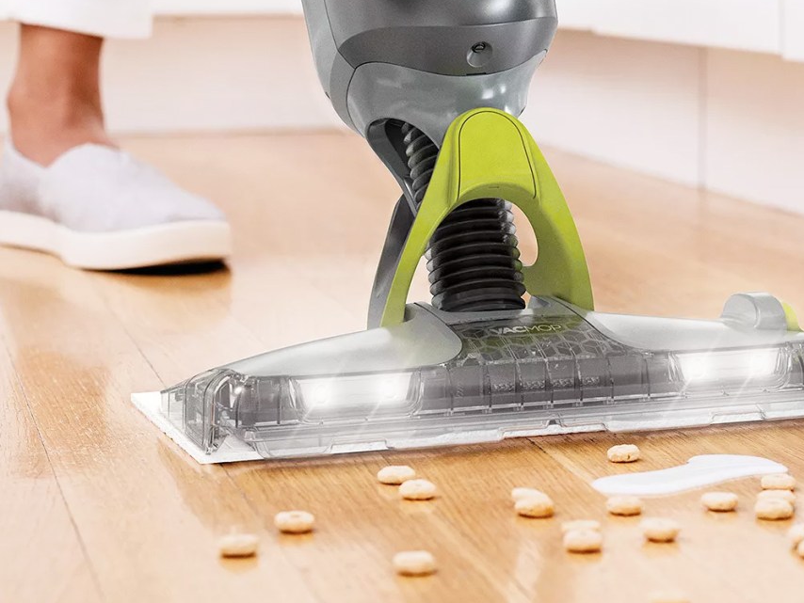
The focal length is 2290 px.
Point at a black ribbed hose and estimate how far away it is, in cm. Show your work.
Location: (468, 245)
Endpoints: (406, 123), (498, 308)
Apparent size = √((498 − 406)² + (308 − 123)²) = 207 px
Physical size ≈ 8.2 cm
Distance from the camera = focal length × physical size ÷ apparent size = 2290 × 8.2 ÷ 207 = 90.7 cm
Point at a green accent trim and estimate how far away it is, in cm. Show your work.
Location: (504, 177)
Endpoints: (442, 144), (592, 308)
Apparent size = √((592 − 442)² + (308 − 144)²) = 222 px
Physical size ≈ 8.5 cm
Distance from the camera = focal length × physical size ÷ apparent size = 2290 × 8.5 ÷ 222 = 87.7 cm
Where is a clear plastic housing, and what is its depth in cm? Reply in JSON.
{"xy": [505, 383], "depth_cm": 85.7}
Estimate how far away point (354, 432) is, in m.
0.84
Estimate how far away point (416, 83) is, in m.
0.90
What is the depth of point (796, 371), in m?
0.89
